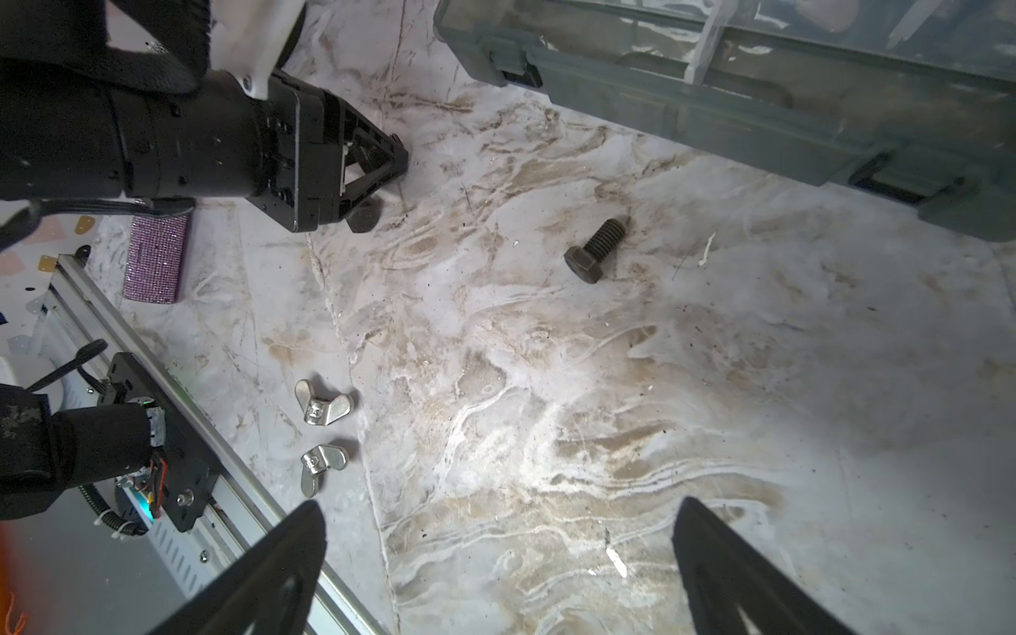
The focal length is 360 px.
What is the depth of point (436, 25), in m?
0.21
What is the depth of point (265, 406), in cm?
30.9
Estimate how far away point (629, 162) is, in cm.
21.2
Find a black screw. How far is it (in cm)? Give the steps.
Location: (583, 259)
Opposite edges: (575, 272), (624, 223)
Size in pixels = √((624 − 575)² + (272 − 223)²) = 69 px
Real size ≈ 3.8 cm
Depth = focal length × real size / size in pixels = 360 × 3.8 / 69 = 19.8 cm
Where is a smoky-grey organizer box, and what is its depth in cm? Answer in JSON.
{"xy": [859, 93], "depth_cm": 17.3}
